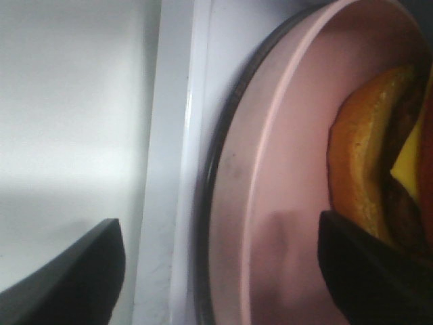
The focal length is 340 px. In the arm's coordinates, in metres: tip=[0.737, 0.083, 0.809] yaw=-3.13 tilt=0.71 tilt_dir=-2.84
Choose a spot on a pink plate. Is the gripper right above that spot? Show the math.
Pink plate: at (270, 203)
Spot straight below the gripper: (197, 227)
Gap right in the image ~ 0.043 m
Gap up in the image ~ 0.001 m
Image right, in the arm's axes = (cos(yaw), sin(yaw)) = (cos(-3.13), sin(-3.13)) = (-1.000, -0.012)
Image up, in the arm's axes = (-sin(yaw), cos(yaw)) = (0.012, -1.000)
Move = gap right * image right + gap up * image up = 0.043 * (-1.000, -0.012) + 0.001 * (0.012, -1.000) = (-0.043, -0.002) m
Target = tip + move = (0.737, 0.083) + (-0.043, -0.002) = (0.694, 0.081) m
Length of the move = sqrt((-0.043)**2 + (-0.002)**2) = 0.043 m
Lined up (within 0.02 m)? 0.043 >= 0.02, so no
